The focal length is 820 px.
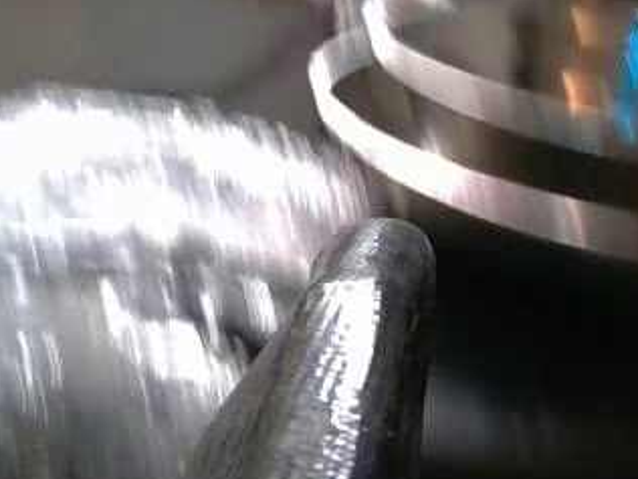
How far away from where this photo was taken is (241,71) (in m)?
0.61

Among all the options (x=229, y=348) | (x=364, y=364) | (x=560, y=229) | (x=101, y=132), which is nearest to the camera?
(x=364, y=364)

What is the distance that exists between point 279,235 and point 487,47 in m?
0.13

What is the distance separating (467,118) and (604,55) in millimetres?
91

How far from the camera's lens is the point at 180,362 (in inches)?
5.31

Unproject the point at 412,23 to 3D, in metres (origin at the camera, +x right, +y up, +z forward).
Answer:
(0.030, 0.067, 0.249)

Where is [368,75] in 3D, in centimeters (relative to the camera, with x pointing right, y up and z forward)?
(1.5, 4.7, 22.9)

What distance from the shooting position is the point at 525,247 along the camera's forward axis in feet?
0.57

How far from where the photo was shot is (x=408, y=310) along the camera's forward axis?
0.244 feet

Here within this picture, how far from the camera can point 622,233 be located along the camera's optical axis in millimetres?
163

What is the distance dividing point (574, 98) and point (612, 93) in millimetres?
12

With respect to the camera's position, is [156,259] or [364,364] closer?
[364,364]

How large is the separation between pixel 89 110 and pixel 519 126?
10.3 centimetres

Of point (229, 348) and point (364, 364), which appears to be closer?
point (364, 364)

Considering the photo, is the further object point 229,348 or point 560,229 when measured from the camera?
point 560,229

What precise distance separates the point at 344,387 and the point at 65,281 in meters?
0.09

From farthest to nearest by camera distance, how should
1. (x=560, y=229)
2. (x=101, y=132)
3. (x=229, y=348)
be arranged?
1. (x=101, y=132)
2. (x=560, y=229)
3. (x=229, y=348)

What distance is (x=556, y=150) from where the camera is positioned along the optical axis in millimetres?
177

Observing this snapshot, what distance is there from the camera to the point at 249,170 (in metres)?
0.18

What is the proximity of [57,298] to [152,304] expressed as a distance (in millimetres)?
15

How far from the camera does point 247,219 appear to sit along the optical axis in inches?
6.70

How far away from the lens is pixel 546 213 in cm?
16.9

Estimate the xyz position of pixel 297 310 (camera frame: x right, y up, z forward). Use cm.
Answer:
(-0.2, -0.6, 7.4)
